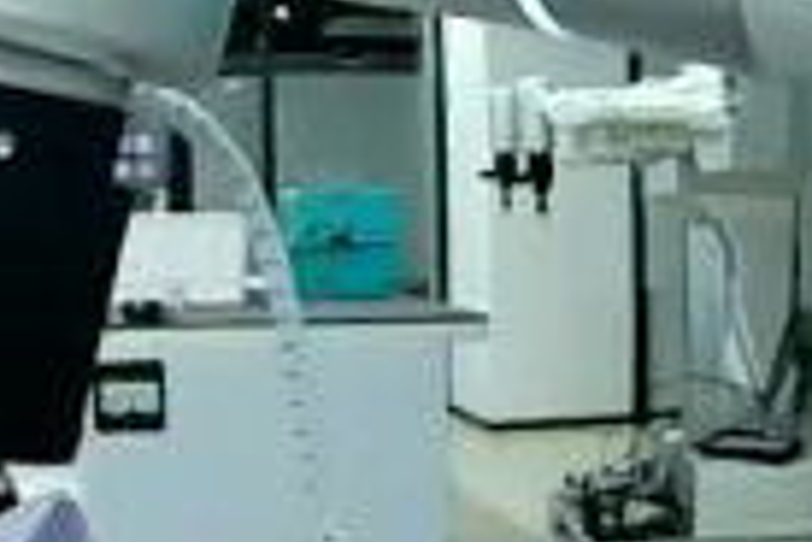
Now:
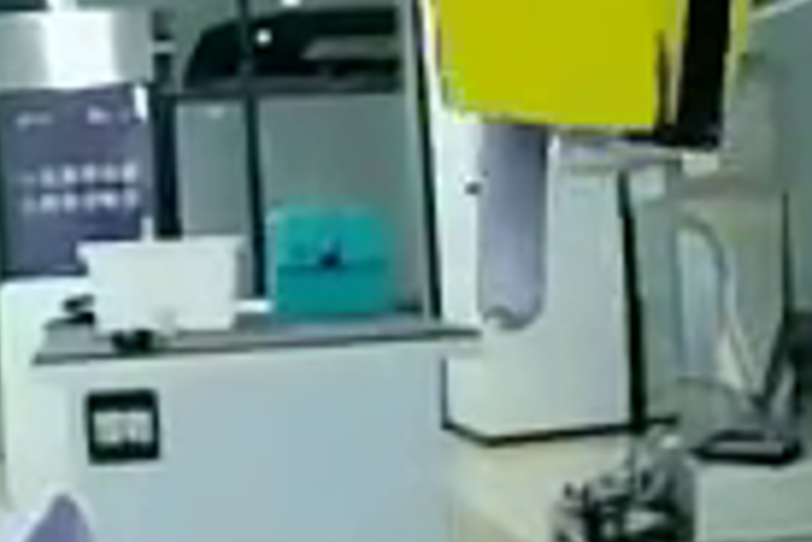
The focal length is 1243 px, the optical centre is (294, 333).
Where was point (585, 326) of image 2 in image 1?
[592, 316]
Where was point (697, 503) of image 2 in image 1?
[697, 497]
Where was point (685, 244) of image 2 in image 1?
[695, 238]
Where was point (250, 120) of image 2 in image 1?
[265, 96]
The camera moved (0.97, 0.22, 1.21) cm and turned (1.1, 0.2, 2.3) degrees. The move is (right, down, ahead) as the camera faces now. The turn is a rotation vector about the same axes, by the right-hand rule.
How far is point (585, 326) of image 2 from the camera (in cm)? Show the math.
Same point in image 1: (592, 316)
Lens distortion: small
Corrected for the turn = (592, 316) rotated by (-1.1, -0.2, -2.3) degrees = (587, 328)
Disparity in x = 587 - 585 = 2 px, too small to triangulate
Estimated depth ~ 481.8 cm
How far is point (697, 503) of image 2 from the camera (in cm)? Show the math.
Same point in image 1: (697, 497)
Lens distortion: too large to triangulate
Estimated depth ~ 290.1 cm
